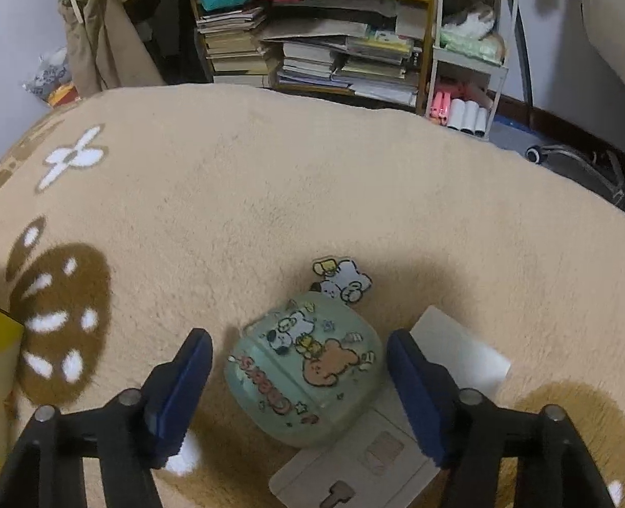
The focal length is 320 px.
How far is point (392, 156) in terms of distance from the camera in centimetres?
20.3

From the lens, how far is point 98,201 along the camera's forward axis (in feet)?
0.64

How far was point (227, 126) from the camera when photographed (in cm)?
23.3

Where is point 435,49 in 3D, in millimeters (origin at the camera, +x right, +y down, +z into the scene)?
(303, -490, 602)

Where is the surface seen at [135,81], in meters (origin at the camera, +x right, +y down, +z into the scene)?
(-0.581, -0.577, 0.814)

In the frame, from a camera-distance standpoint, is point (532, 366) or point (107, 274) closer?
point (532, 366)

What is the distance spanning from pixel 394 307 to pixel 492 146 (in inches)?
6.56

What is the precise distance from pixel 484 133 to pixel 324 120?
73.9 cm

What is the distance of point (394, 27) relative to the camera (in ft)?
2.25

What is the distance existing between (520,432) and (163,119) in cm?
32.0

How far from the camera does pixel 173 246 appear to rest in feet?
0.56

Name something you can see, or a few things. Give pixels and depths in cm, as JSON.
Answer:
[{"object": "cluttered bookshelf", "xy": [321, 40], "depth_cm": 73.0}, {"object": "white flat card", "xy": [382, 455], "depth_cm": 10.0}, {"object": "small cartoon charm", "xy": [342, 279], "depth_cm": 15.5}, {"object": "green cartoon-printed case", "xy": [305, 367], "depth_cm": 10.3}, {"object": "beige patterned carpet", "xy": [249, 198], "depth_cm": 18.8}, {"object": "white cart", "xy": [469, 65], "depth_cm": 59.1}]

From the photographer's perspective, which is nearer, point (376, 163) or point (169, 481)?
point (169, 481)

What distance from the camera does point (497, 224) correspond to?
0.552 feet

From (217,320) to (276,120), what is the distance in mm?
165

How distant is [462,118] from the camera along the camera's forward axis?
75.5 centimetres

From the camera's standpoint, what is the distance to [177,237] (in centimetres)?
17.4

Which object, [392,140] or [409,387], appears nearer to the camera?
[409,387]
